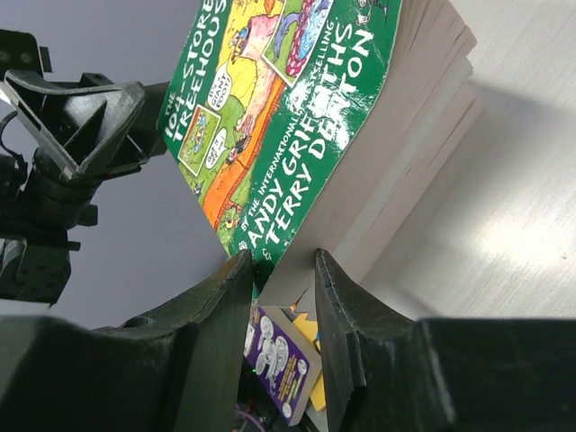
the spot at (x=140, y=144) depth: 31 cm
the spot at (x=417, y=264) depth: 17 cm
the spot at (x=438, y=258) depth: 16 cm
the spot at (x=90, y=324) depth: 77 cm
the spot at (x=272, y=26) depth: 15 cm
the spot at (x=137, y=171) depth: 33 cm
